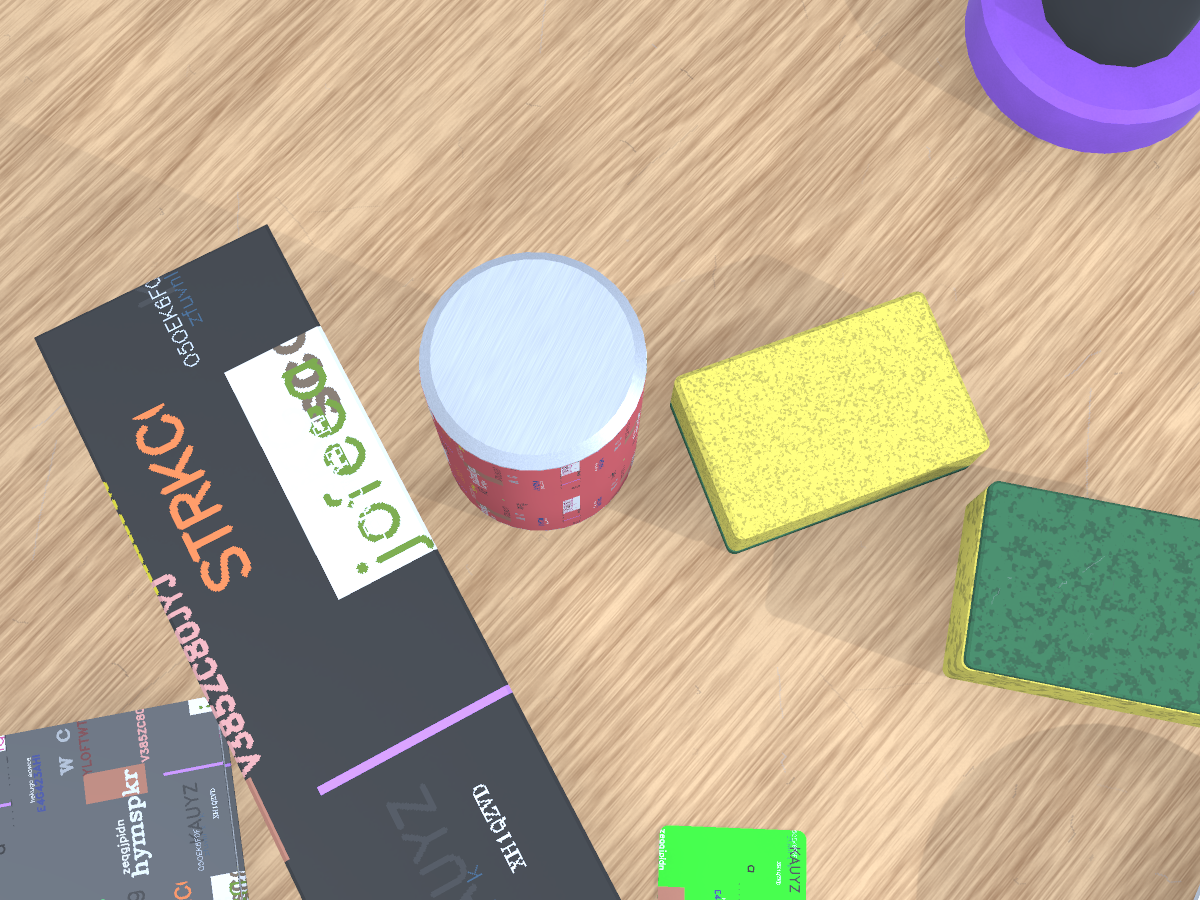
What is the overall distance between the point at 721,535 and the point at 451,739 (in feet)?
0.950

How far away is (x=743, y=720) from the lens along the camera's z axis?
0.581 meters

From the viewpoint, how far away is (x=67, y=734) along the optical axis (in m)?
0.564

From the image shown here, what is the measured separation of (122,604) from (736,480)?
0.777ft

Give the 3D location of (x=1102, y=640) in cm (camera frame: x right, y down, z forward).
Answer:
(17.8, 6.7, 55.0)

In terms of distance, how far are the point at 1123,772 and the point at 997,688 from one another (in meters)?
0.055

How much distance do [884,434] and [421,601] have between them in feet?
0.949

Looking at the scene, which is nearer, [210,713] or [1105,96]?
[210,713]

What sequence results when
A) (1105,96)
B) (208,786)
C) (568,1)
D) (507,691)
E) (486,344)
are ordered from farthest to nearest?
(568,1), (1105,96), (208,786), (486,344), (507,691)

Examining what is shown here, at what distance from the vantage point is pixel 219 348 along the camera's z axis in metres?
0.338

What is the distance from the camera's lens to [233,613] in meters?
0.324

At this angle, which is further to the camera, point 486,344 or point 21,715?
point 21,715

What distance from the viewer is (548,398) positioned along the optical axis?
1.628ft

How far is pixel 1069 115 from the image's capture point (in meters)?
0.610

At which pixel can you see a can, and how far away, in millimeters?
[535, 387], 497 millimeters

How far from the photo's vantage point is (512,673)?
23.02 inches

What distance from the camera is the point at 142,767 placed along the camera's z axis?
562 millimetres

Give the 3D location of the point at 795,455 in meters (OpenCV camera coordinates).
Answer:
(0.072, 0.002, 0.571)
